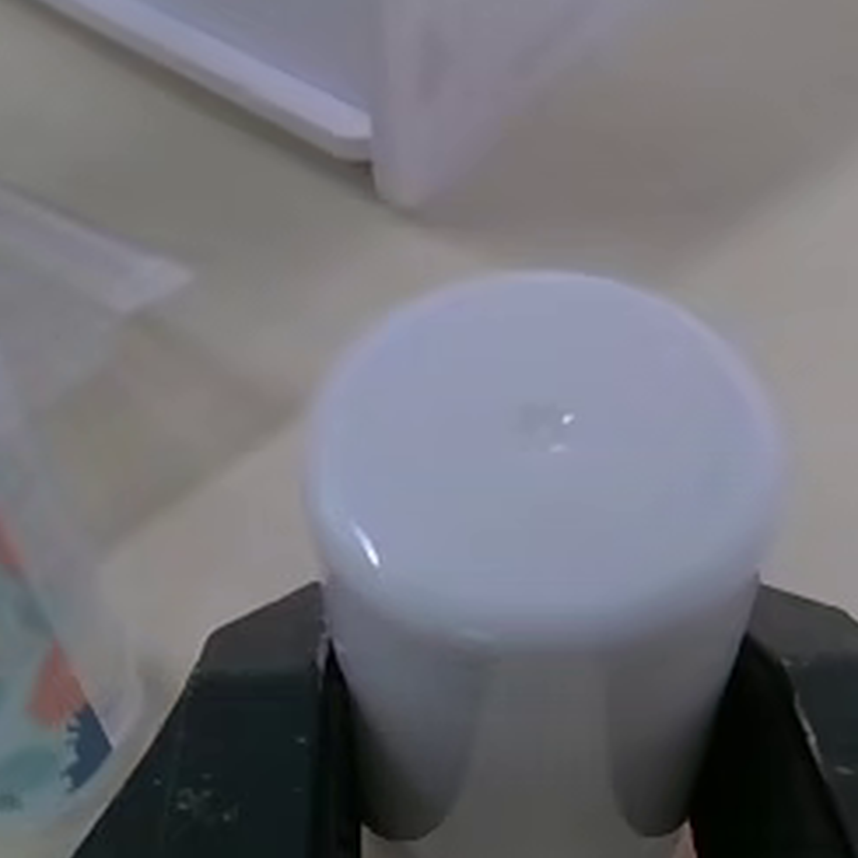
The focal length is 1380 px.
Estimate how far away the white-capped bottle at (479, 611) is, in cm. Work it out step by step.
True size ≈ 2.3 cm
Opposite edges: (325, 589), (737, 648)
Size in the image = √((737 - 325)² + (648 - 589)²) = 416 px
Depth = focal length · true size / size in the image = 1380 · 2.3 / 416 = 7.6 cm
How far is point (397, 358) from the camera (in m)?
0.082
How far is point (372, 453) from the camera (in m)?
0.077
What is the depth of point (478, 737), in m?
0.078
